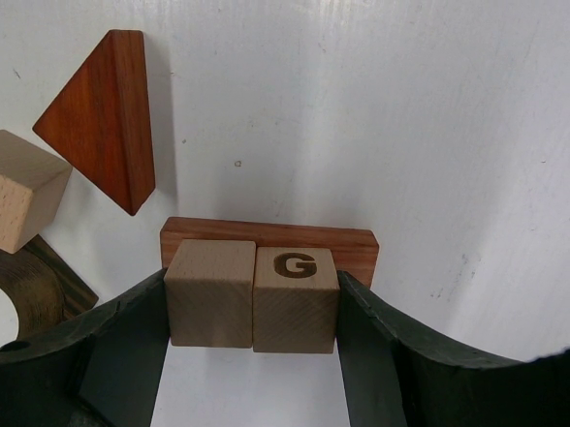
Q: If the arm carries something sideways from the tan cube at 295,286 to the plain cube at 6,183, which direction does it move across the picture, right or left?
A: Left
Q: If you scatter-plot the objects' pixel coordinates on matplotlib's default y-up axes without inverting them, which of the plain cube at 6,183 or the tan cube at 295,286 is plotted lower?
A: The plain cube
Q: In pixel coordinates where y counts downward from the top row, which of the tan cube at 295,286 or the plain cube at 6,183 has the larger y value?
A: The tan cube
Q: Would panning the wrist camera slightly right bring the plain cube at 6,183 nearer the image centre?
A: No
